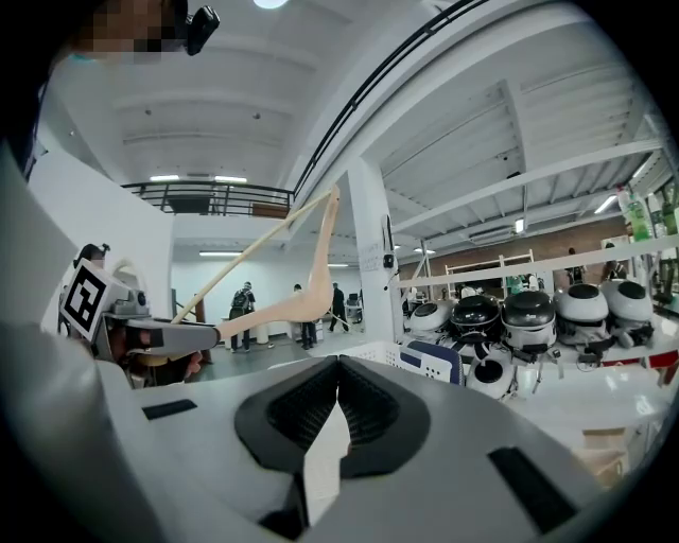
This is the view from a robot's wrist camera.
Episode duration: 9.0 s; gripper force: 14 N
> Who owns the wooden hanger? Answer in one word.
Unknown
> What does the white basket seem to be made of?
It seems to be made of plastic.
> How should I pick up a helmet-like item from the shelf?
Hold it securely with both hands so it doesn't drop or knock the ones beside it.
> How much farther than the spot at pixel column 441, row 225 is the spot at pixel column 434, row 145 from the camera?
About 0.23 m
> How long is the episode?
The episode lasts 9.0 s.
